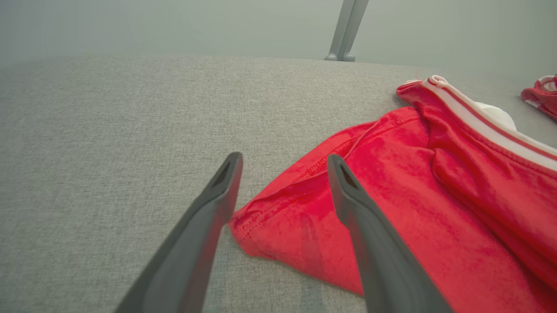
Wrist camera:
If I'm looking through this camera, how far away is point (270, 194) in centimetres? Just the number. 14.4
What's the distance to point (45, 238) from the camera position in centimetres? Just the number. 12.0
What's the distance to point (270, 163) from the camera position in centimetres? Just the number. 17.1
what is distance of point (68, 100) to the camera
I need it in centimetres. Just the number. 19.7
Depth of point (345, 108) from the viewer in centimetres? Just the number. 22.7
